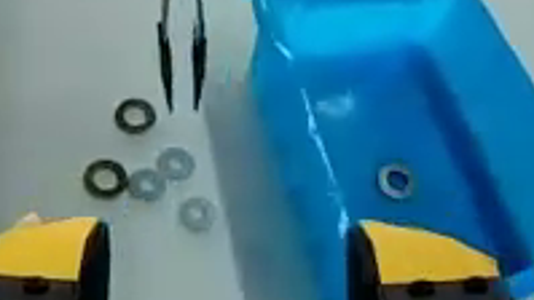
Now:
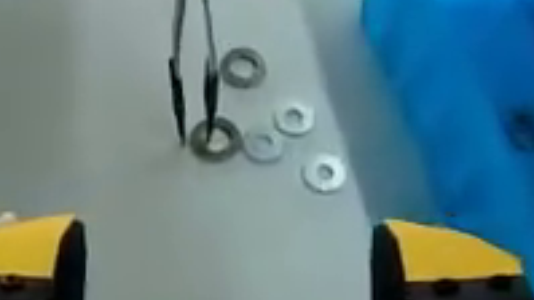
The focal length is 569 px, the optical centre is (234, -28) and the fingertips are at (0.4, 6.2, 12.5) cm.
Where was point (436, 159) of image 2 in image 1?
[304, 210]
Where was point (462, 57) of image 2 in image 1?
[342, 116]
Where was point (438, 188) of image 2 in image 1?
[303, 236]
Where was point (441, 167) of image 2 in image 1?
[309, 218]
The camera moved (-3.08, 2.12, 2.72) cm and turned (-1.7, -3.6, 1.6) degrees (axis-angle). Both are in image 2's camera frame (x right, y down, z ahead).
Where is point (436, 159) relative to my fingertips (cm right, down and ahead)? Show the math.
Same point in image 1: (304, 210)
Lens distortion: too large to triangulate
Depth ≈ 19.2 cm
Right of the camera ≈ 7.4 cm
Down from the camera ≈ 6.9 cm
Offset = (right, down, depth) - fingertips = (7.4, 6.9, 19.2) - (0.4, 6.2, 12.5) = (7.0, 0.7, 6.7) cm
Between the fingers? no
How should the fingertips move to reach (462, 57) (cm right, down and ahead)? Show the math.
Same point in image 1: (342, 116)
Lens distortion: too large to triangulate
Depth ≈ 17.8 cm
Right of the camera ≈ 7.6 cm
Down from the camera ≈ 2.9 cm
Offset = (right, down, depth) - fingertips = (7.6, 2.9, 17.8) - (0.4, 6.2, 12.5) = (7.2, -3.3, 5.3) cm
Between the fingers? no
